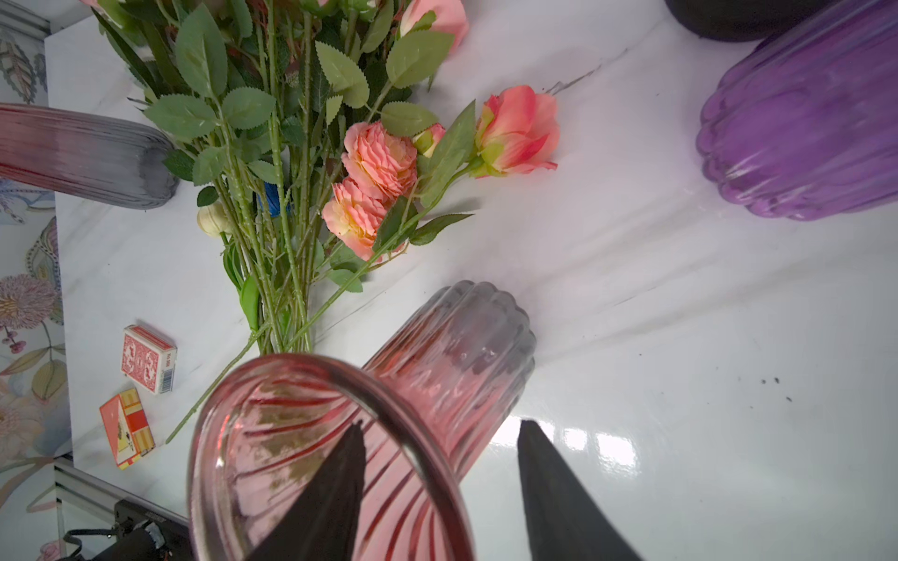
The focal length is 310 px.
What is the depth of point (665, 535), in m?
0.243
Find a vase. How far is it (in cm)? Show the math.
Position in the image: (796, 143)
Opposite edges: (797, 26), (797, 219)
Size in the image = 219 - 26 = 193 px
True size: about 10.3 cm
Depth = focal length * true size / size in the image = 310 * 10.3 / 193 = 16.5 cm
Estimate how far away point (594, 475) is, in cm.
26.0
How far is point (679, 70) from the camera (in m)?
0.226
